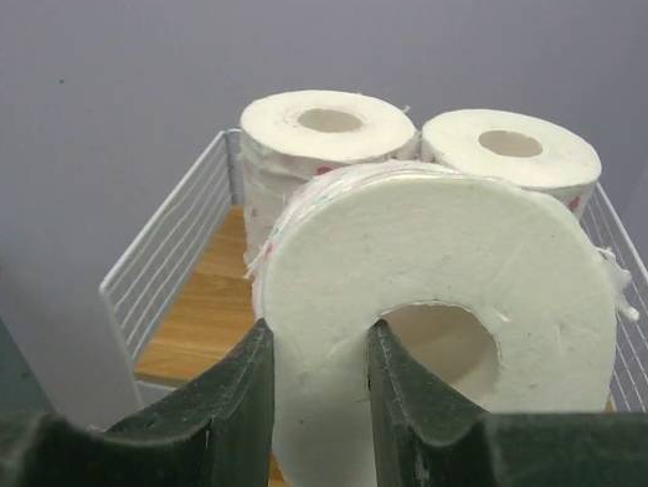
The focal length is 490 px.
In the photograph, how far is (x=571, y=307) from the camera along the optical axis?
0.131 meters

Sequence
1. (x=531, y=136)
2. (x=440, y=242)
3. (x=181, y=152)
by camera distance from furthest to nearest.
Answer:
1. (x=181, y=152)
2. (x=531, y=136)
3. (x=440, y=242)

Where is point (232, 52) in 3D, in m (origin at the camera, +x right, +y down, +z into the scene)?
(-0.083, -0.173, 0.454)

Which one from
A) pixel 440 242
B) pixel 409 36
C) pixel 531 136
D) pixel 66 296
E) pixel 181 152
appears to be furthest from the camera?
pixel 66 296

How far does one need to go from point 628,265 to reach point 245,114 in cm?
26.4

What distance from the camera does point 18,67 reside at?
438 millimetres

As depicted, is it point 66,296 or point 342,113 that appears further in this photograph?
point 66,296

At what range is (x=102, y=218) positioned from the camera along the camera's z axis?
1.738 feet

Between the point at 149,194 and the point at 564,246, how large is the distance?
469mm

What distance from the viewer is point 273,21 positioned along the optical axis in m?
0.444

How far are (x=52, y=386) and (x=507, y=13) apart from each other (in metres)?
0.714

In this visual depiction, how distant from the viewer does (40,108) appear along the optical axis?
460 mm

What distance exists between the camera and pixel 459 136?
0.305m

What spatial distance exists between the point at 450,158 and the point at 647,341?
0.517 feet

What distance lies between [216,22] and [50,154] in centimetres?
20.7

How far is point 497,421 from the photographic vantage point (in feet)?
0.106

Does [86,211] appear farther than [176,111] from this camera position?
Yes

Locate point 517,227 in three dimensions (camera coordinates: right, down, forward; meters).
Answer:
(0.050, -0.004, 0.125)

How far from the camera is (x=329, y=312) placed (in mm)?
132

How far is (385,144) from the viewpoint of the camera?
292 millimetres

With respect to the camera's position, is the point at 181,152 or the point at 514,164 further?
the point at 181,152

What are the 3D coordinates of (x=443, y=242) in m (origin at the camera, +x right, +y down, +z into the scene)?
(0.031, 0.000, 0.126)
